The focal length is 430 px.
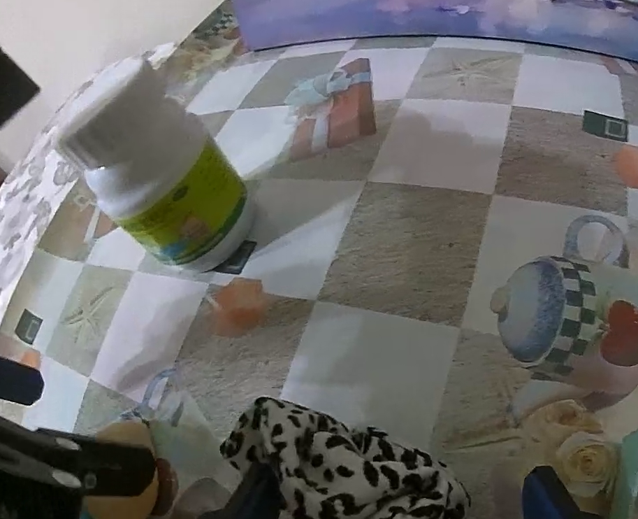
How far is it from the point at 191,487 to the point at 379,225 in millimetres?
140

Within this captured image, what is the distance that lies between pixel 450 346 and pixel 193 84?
31.9 cm

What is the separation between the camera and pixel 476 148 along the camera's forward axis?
0.198 m

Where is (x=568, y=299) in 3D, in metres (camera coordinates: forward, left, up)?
(0.142, -0.093, -0.012)

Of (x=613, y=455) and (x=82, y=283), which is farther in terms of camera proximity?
(x=82, y=283)

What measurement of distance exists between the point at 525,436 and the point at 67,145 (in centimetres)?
19.8

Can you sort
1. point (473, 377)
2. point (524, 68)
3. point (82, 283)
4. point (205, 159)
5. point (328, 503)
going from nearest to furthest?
1. point (328, 503)
2. point (473, 377)
3. point (205, 159)
4. point (524, 68)
5. point (82, 283)

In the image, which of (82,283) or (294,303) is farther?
(82,283)

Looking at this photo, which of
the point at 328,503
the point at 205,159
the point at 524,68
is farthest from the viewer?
the point at 524,68

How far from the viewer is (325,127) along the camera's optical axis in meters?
0.246

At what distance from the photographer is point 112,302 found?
23.5 cm

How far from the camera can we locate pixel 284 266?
19.9cm

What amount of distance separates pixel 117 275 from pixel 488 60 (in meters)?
0.262

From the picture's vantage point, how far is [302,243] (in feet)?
0.662

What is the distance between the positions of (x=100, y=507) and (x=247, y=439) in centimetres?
10.2

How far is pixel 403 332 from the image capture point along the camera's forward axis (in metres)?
0.159

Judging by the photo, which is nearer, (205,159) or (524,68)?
(205,159)

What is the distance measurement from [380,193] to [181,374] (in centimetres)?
12.5

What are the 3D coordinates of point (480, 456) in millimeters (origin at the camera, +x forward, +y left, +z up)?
(125, -53, -65)

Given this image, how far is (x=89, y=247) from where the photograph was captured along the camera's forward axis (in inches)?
10.86

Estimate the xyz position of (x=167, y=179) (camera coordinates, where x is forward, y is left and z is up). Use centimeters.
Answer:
(16.7, 6.2, 3.5)

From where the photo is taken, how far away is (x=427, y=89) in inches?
9.32

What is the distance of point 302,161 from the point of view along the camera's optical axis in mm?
236
